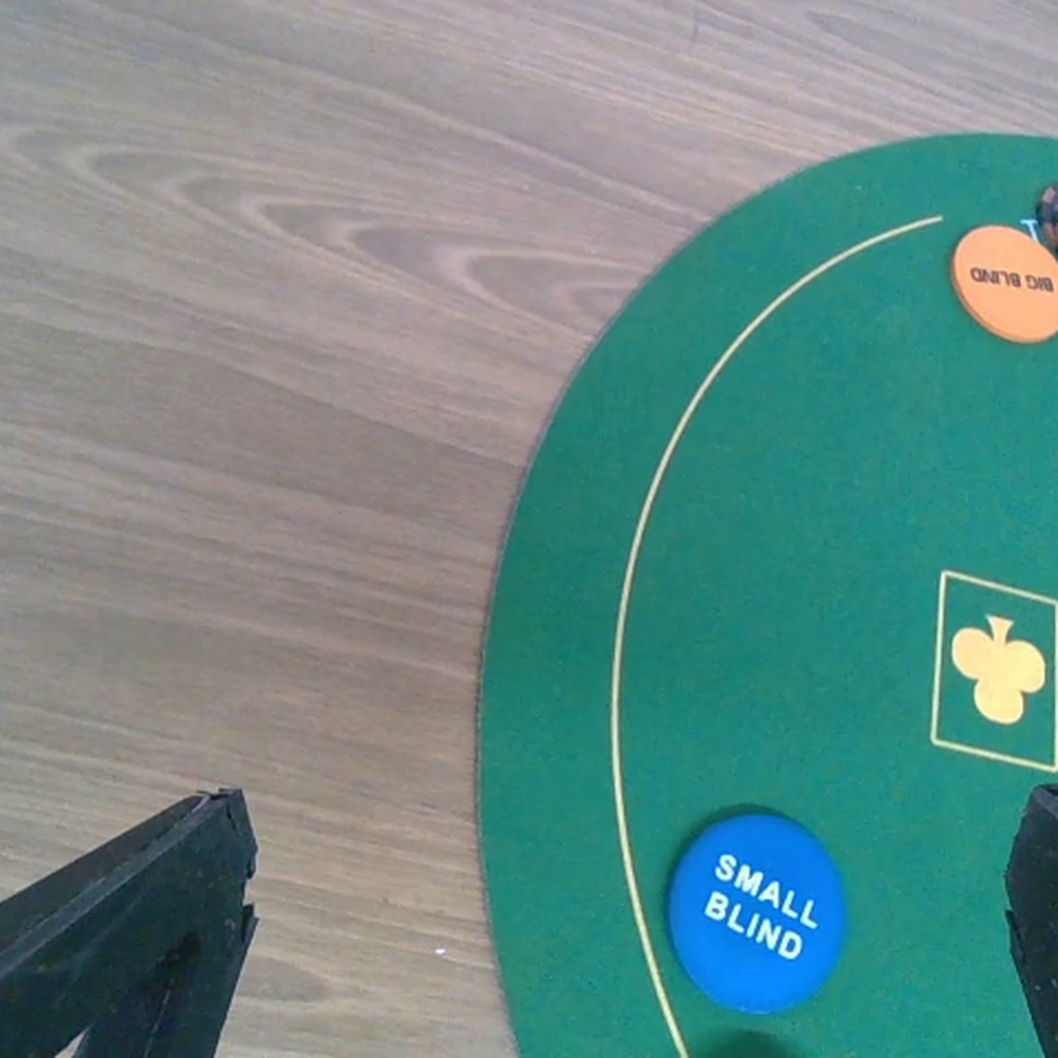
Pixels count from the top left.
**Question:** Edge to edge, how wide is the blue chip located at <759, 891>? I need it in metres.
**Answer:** Probably around 0.048 metres.

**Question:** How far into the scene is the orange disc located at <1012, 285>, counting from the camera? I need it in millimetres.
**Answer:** The orange disc located at <1012, 285> sits about 319 millimetres away.

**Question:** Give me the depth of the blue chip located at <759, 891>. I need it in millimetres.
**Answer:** Somewhere near 226 millimetres.

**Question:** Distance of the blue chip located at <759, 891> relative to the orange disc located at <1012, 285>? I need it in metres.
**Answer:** Roughly 0.235 metres in a straight line.

